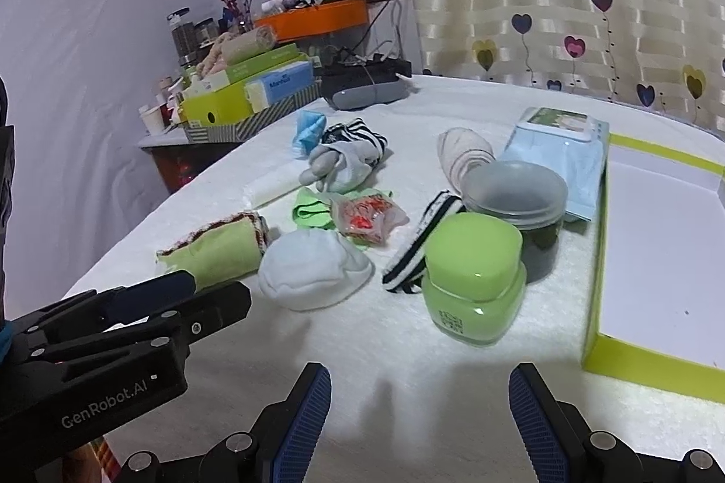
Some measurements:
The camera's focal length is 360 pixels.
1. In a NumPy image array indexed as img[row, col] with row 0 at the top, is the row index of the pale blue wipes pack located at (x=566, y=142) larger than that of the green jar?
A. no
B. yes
A
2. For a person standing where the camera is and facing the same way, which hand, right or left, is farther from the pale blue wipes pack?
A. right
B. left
B
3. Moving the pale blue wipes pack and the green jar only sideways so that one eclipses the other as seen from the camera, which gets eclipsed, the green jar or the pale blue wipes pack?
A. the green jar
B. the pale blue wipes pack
B
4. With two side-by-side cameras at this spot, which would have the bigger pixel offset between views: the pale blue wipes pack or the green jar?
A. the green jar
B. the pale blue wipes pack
A
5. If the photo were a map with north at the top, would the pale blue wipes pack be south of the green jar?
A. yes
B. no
B
